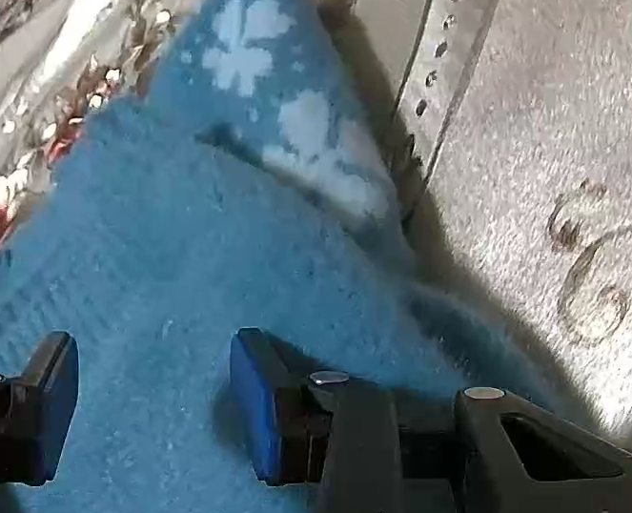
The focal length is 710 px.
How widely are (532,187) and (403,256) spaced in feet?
0.128

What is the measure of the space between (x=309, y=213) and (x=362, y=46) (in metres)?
0.109

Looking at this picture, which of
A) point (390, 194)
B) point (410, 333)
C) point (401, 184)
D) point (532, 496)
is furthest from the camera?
point (401, 184)

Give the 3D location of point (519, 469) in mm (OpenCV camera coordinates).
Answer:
(24, 24, 76)

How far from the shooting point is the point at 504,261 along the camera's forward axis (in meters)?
0.178

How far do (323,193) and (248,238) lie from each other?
0.089ft

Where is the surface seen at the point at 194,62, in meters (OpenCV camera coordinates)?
(-0.045, -0.074, 0.262)

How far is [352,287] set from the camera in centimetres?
15.4

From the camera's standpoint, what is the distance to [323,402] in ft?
0.309

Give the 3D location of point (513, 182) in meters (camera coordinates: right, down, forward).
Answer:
(0.053, -0.018, 0.185)

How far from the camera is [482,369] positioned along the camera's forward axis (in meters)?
0.142

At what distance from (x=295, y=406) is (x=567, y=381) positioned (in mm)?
83

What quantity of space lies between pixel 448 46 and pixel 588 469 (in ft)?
0.564

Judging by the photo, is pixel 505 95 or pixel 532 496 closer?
pixel 532 496

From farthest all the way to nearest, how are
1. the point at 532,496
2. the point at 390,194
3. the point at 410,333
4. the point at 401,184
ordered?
the point at 401,184, the point at 390,194, the point at 410,333, the point at 532,496

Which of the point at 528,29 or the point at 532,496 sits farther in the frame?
the point at 528,29

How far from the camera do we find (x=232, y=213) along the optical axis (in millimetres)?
182

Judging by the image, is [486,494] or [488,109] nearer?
[486,494]

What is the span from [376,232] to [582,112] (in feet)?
0.209

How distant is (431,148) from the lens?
213 millimetres

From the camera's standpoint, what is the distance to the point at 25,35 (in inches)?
20.77

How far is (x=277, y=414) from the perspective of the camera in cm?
9.6

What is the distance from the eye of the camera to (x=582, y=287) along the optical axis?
0.521 feet
